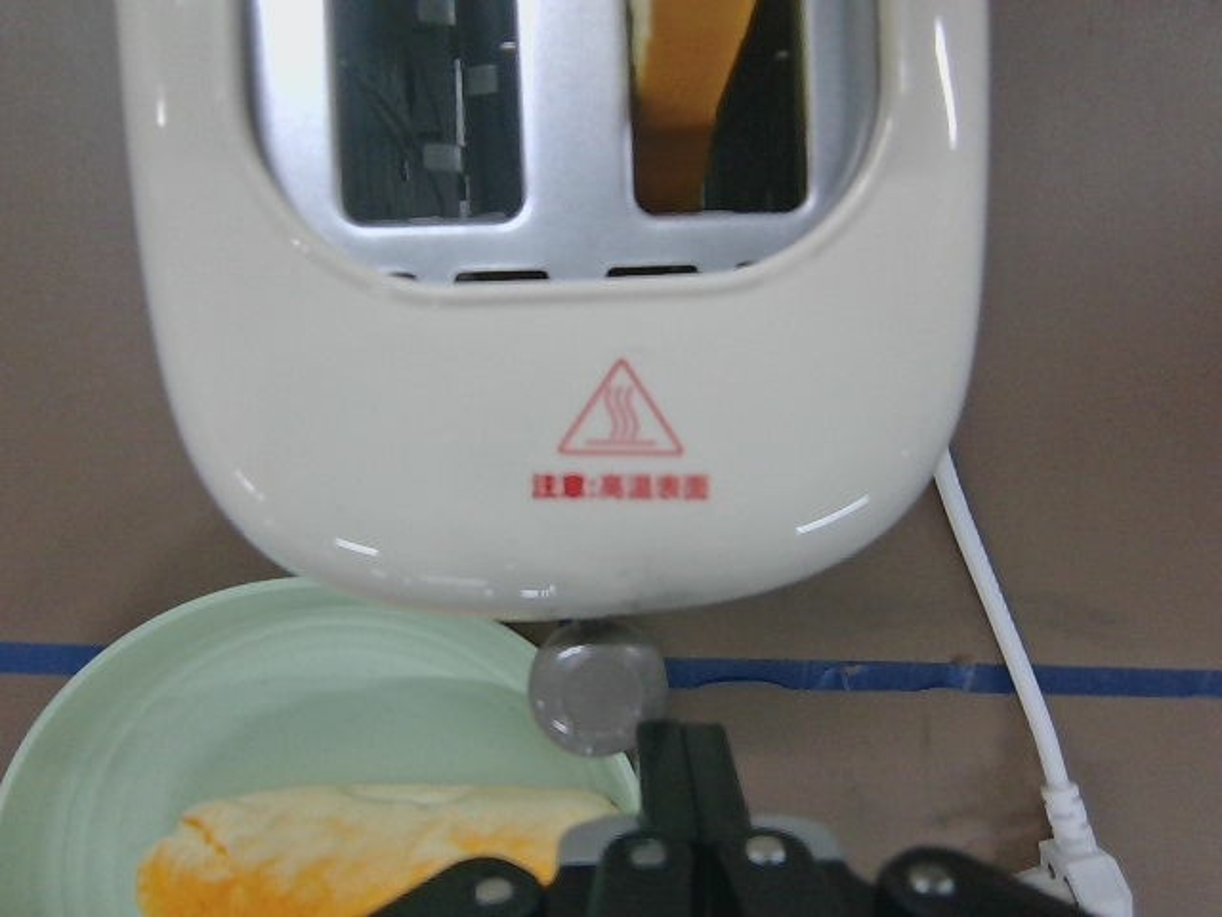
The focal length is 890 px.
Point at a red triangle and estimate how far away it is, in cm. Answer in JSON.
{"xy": [621, 421], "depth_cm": 12.7}
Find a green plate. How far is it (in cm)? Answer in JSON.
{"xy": [281, 682], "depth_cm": 27.4}
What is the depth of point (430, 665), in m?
0.276
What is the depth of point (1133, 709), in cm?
30.0
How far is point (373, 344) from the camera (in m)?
0.125
